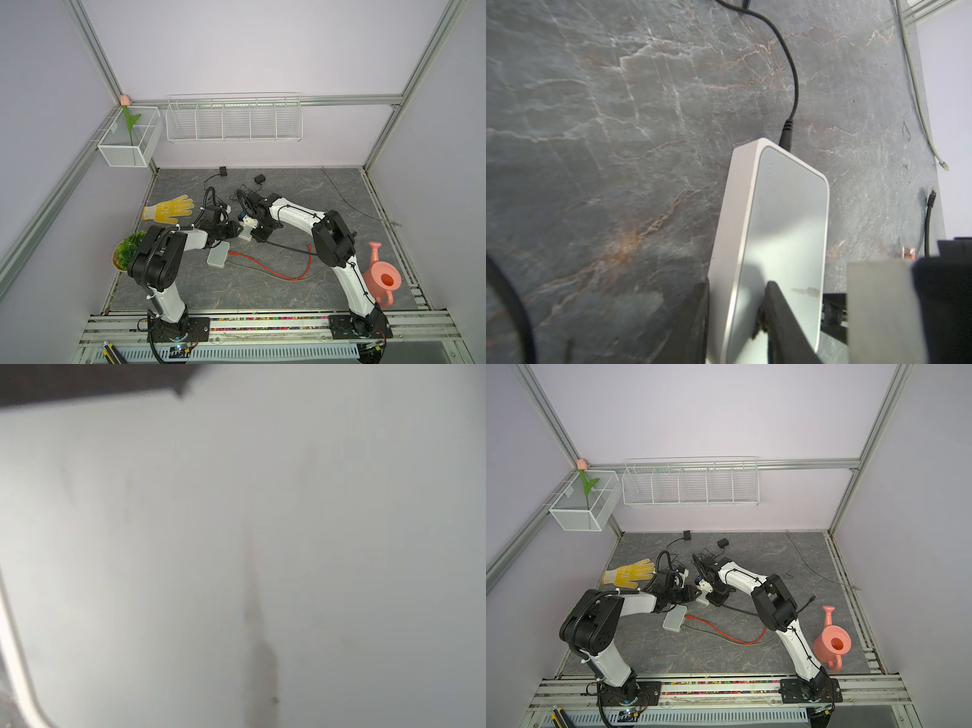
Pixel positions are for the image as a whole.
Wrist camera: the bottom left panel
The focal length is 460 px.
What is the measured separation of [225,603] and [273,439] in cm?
2.5

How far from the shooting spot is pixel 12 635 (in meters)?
0.081

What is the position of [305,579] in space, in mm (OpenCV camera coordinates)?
(10, 5, 74)

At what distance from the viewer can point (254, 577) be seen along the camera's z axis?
2.91 inches

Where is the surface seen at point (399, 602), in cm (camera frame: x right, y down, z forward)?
(2.4, 0.8, 7.4)

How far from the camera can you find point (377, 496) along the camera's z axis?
0.229ft

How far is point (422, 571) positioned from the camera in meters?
0.072

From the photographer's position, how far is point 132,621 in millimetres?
78

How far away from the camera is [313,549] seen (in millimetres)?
72

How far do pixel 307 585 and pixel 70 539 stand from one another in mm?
39

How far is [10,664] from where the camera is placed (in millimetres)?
82

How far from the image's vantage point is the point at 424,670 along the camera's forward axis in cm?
7.7

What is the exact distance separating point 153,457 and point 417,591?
0.044 metres
